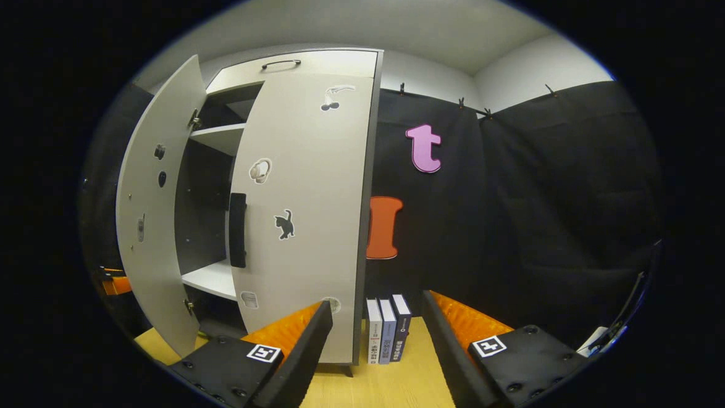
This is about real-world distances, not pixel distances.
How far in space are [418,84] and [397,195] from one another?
1.159 m

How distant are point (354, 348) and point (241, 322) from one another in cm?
39.7

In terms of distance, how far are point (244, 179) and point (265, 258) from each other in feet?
0.571

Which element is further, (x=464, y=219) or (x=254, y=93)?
(x=464, y=219)

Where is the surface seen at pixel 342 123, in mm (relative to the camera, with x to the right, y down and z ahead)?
(-42, -185, 370)

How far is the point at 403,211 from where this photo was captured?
0.879 metres

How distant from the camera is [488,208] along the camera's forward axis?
2.939ft

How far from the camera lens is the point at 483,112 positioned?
1010 millimetres

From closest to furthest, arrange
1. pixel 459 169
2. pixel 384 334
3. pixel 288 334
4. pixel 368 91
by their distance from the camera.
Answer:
pixel 288 334 < pixel 368 91 < pixel 384 334 < pixel 459 169

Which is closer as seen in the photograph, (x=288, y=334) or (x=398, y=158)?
(x=288, y=334)

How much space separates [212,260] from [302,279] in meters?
0.437

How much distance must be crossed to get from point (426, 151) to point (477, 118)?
50.2 cm

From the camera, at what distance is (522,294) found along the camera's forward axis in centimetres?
58.0

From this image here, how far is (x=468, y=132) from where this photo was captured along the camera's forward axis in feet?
3.157

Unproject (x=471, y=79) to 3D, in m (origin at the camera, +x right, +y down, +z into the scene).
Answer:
(1.126, -1.543, 1.466)

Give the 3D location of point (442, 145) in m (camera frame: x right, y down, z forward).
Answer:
(0.419, -0.359, 0.949)

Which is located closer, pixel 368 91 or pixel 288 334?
pixel 288 334

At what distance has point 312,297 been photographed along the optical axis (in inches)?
13.28

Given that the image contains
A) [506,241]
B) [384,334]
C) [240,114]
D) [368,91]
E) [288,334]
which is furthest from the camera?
[506,241]

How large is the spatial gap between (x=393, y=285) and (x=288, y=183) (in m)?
0.723

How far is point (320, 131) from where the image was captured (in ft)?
1.191

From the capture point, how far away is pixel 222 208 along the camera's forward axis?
1.920 feet

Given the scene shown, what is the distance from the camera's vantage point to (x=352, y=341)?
352mm
